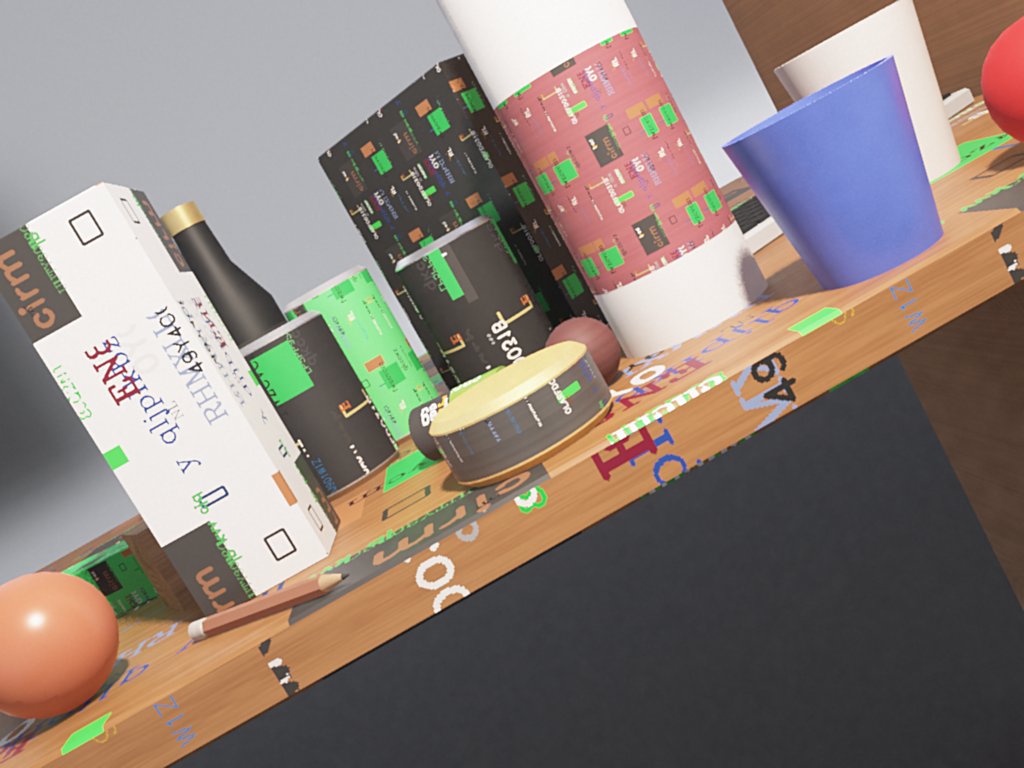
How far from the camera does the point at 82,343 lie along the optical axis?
0.48 metres

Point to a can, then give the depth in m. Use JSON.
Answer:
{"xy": [521, 415], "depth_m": 0.452}

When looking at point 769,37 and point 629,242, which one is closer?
point 629,242

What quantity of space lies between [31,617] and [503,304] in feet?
1.08

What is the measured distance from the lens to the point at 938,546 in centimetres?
204.9

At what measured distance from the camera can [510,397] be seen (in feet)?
1.49

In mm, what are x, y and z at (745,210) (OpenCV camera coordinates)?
(179, -133, 791)

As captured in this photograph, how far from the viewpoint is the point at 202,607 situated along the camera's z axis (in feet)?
1.66

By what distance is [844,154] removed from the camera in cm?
43.9

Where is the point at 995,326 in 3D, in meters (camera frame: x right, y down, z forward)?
(0.510, -0.061, 1.092)

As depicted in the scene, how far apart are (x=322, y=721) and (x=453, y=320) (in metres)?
2.50

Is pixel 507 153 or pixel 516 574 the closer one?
pixel 507 153

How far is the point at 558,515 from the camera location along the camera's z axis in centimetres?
43.7

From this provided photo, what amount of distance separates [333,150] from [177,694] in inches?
18.77

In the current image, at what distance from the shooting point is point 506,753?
2.18 m

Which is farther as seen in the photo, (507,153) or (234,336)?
(234,336)

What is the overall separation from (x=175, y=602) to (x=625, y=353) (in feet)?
0.94

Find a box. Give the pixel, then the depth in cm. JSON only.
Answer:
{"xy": [166, 395], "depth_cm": 49.1}

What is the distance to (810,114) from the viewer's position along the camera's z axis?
1.423ft
